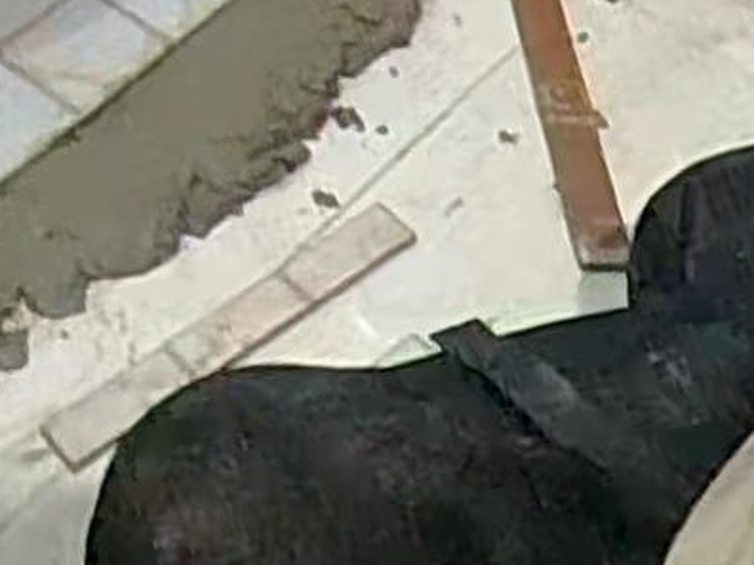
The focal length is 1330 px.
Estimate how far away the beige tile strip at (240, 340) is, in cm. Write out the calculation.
Edges: (53, 451), (399, 216)
Physical size ~ 23.5 cm
Apparent size = sqrt((399 - 53)**2 + (451 - 216)**2) = 418 px
Distance from the camera = focal length * physical size / apparent size = 1330 * 23.5 / 418 = 74.8 cm
